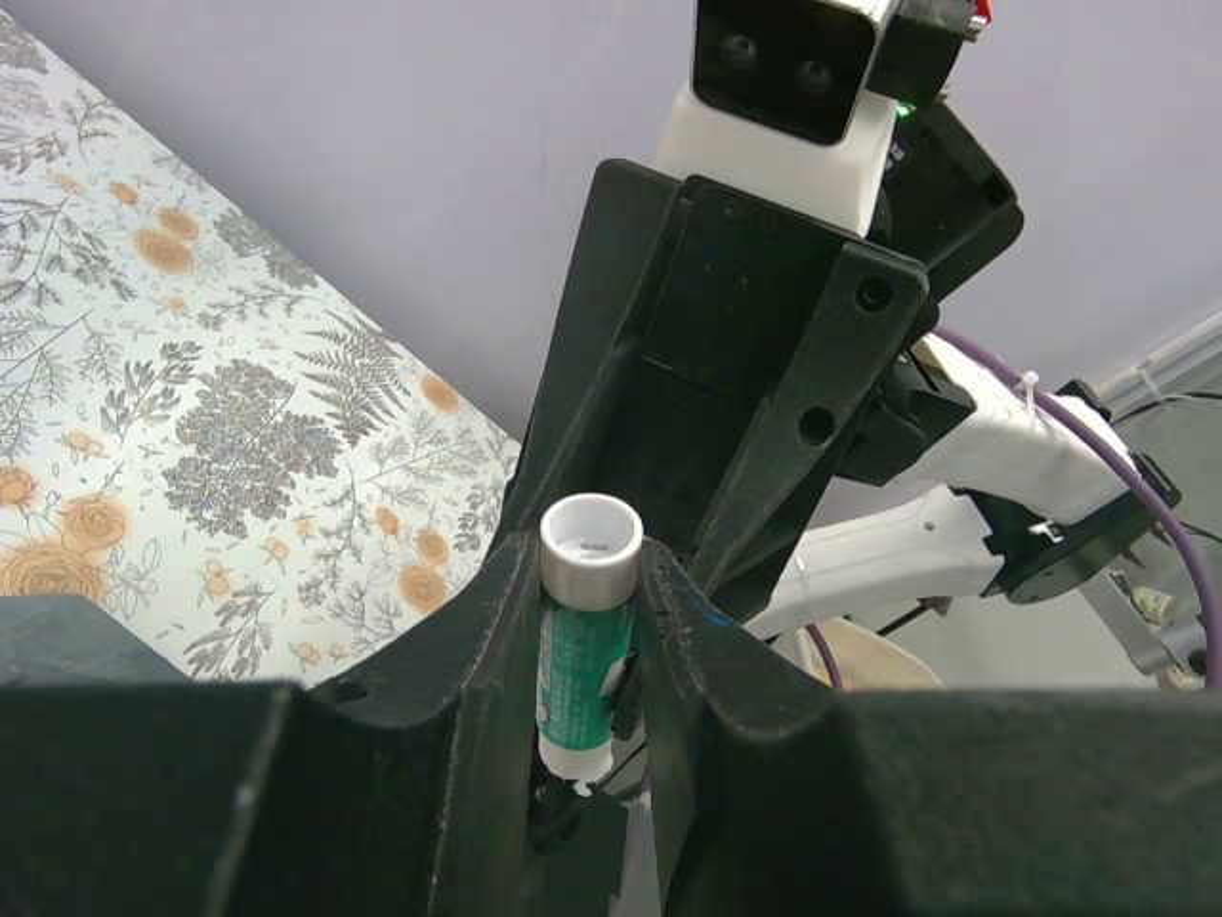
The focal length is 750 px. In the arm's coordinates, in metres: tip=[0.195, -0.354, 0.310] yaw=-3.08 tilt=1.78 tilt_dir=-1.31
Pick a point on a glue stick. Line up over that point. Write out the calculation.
Glue stick: at (592, 533)
Spot straight below the gripper: (589, 556)
Offset right in the image ≈ -0.006 m
Offset up in the image ≈ -0.006 m (measured parallel to the ground, though from here the point appears above the landing spot)
Image right, in the arm's axes = (cos(yaw), sin(yaw)) = (cos(-3.08), sin(-3.08)) = (-0.998, -0.062)
Image up, in the arm's axes = (-sin(yaw), cos(yaw)) = (0.062, -0.998)
Move = offset right × image right + offset up × image up = -0.006 × (-0.998, -0.062) + (-0.006) × (0.062, -0.998) = (0.006, 0.006) m
Target = tip + move = (0.195, -0.354) + (0.006, 0.006) = (0.201, -0.348) m
Length of the move = √(0.006² + 0.006²) = 0.008 m
Lined up before the move (within 0.02 m)? 0.008 < 0.02, so yes
